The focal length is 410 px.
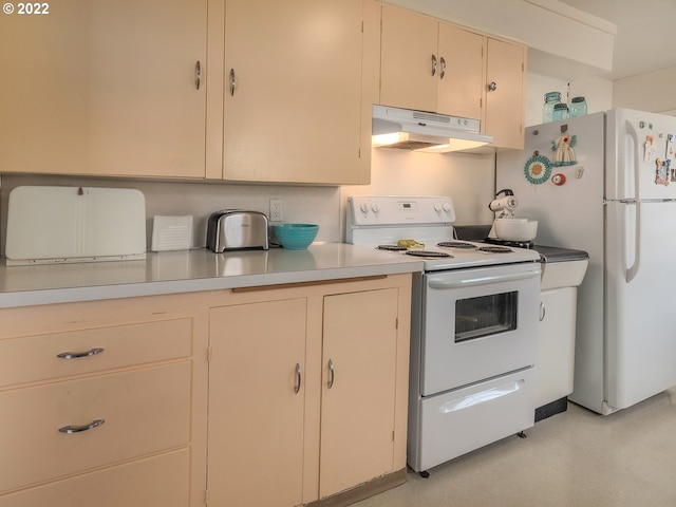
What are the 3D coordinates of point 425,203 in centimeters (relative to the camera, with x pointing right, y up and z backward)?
(52, 30, -243)

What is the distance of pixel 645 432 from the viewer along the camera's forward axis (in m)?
2.16

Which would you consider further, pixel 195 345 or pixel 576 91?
pixel 576 91

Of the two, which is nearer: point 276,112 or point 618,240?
point 276,112

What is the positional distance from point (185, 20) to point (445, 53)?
1322 mm

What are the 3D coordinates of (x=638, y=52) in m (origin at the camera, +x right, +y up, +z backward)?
(2.30, 1.54, -3.10)

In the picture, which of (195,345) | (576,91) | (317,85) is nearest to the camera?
(195,345)

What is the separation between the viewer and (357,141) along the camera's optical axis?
189 cm

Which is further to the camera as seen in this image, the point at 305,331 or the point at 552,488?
the point at 552,488

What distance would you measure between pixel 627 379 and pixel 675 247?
85cm

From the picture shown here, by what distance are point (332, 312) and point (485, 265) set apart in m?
0.77

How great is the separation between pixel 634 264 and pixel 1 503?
2764 millimetres

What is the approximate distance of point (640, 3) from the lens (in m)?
2.44

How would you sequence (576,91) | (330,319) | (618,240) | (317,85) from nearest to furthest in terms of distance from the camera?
(330,319) → (317,85) → (618,240) → (576,91)

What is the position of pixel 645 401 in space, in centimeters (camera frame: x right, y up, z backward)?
(190, -92, -251)

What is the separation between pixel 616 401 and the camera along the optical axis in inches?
88.1

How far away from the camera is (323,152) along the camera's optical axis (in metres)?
1.81

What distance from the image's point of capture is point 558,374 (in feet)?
7.39

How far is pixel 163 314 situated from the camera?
117 centimetres

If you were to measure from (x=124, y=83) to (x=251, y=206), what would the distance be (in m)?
0.76

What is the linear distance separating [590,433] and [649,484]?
1.32 ft

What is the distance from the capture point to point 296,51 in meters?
1.71

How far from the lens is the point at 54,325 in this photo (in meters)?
1.04
